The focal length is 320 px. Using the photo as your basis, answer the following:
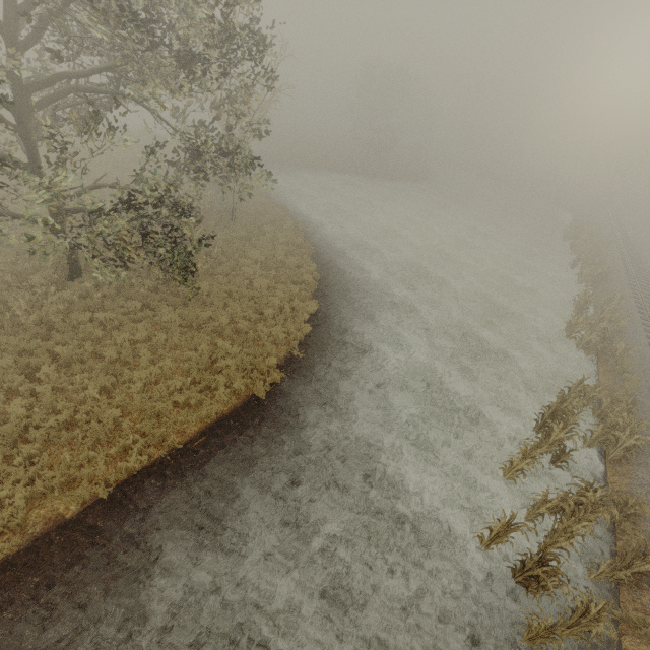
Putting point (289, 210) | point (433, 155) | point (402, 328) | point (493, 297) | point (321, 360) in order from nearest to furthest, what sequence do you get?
point (321, 360) → point (402, 328) → point (493, 297) → point (289, 210) → point (433, 155)

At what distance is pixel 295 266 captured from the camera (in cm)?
1861

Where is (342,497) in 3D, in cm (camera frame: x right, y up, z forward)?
(48, -470, 887)

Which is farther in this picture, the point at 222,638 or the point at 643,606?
the point at 643,606

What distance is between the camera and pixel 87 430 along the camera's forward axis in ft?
28.5

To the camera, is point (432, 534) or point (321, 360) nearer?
point (432, 534)

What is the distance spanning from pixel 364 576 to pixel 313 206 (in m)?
26.6

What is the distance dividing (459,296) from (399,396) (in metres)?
10.7

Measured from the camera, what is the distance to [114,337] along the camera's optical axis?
11.3 meters

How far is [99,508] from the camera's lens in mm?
7449

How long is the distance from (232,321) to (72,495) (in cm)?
761

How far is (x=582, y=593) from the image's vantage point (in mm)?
7332

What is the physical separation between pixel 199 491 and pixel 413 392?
8.12 meters

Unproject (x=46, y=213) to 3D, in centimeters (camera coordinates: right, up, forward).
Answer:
(-1493, 596, 1741)

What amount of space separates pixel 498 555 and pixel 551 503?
1.99 m

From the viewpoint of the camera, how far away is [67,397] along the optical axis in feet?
31.0

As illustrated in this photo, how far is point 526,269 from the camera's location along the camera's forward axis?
87.7 ft

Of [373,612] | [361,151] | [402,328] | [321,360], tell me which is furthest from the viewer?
[361,151]

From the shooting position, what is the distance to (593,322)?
698 inches

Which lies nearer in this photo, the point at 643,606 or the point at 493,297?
the point at 643,606
